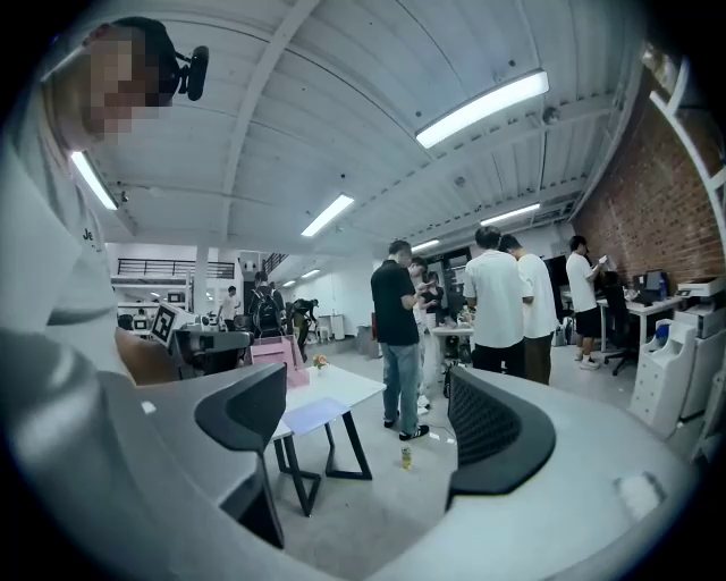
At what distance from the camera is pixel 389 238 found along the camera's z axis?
443.3 centimetres

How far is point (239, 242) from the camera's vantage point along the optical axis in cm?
312.0

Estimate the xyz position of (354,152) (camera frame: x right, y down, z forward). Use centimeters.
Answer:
(-11.3, -151.9, 165.2)

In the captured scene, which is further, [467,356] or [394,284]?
[467,356]

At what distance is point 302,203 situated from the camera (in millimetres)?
2485

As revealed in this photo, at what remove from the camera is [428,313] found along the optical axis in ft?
8.519

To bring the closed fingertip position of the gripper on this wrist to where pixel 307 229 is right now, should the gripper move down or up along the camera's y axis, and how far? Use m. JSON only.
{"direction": "up", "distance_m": 0.950}

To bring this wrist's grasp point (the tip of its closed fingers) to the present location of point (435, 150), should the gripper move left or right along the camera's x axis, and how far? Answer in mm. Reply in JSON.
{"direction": "right", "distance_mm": 847}

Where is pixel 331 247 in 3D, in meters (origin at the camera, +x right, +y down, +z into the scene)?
(-0.891, -1.069, 4.578)

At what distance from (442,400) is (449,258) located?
4.616 metres

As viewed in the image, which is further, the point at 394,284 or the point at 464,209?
the point at 464,209

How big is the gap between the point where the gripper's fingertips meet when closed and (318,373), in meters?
1.209

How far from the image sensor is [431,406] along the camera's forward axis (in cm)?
157.3

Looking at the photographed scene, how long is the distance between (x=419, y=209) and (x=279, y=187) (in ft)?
7.986

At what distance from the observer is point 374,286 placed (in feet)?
4.608

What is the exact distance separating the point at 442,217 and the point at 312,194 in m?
2.699

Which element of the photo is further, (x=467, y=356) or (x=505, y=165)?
(x=467, y=356)

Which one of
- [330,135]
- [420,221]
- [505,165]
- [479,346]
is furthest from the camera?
[420,221]

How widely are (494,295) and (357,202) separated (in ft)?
7.941

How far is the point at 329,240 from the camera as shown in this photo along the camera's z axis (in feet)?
11.851

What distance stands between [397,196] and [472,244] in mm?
3706

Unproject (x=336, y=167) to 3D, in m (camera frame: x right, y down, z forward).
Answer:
(-0.346, -1.474, 1.855)

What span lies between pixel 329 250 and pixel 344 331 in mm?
2425

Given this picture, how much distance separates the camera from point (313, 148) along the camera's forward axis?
151.2 cm

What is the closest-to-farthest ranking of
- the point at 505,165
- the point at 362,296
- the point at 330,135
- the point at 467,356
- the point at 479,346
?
the point at 479,346
the point at 330,135
the point at 505,165
the point at 467,356
the point at 362,296

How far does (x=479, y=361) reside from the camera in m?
1.081

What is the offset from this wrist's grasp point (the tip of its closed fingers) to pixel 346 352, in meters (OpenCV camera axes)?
(-0.473, 1.697, 4.318)
